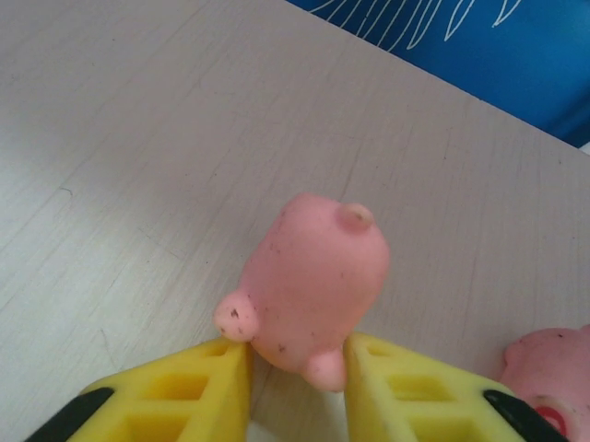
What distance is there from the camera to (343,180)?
134 mm

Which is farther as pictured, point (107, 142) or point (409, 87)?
point (409, 87)

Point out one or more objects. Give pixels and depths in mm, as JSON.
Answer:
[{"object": "tilted pig", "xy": [309, 281], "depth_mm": 74}, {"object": "shelf", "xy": [138, 137], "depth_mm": 121}]

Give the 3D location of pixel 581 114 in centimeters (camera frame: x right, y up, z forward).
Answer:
(25.1, 9.3, 31.2)

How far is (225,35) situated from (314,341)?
0.132 m

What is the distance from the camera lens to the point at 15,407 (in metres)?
0.082

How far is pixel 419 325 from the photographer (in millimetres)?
116

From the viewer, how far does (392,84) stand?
0.165 m

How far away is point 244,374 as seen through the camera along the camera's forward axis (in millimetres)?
81

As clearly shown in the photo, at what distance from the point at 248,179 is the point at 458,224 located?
0.081 metres

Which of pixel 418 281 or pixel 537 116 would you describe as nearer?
pixel 418 281

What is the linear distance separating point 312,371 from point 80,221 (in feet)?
0.254

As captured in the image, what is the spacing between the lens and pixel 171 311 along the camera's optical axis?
0.327 ft

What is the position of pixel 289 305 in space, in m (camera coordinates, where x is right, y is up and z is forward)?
(-0.001, -0.018, 0.077)

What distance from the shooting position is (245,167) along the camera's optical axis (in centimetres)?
12.6

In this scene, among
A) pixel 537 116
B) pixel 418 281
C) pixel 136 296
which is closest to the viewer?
pixel 136 296

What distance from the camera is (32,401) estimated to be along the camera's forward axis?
0.274 ft

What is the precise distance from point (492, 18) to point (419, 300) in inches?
11.11
